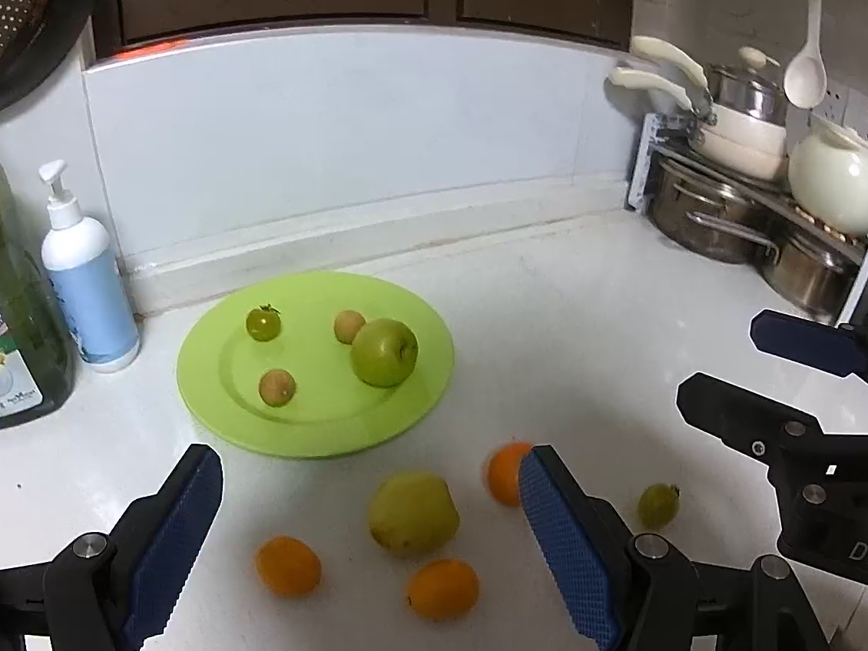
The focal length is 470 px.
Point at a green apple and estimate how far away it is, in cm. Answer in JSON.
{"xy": [383, 351], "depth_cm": 33.4}
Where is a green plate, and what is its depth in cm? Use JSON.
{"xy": [421, 388], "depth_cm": 34.3}
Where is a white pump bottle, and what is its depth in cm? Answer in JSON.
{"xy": [88, 282], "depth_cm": 32.2}
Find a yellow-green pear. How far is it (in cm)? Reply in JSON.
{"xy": [412, 511], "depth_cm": 23.2}
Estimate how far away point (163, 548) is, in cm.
7.6
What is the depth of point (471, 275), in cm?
50.4
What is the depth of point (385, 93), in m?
0.439
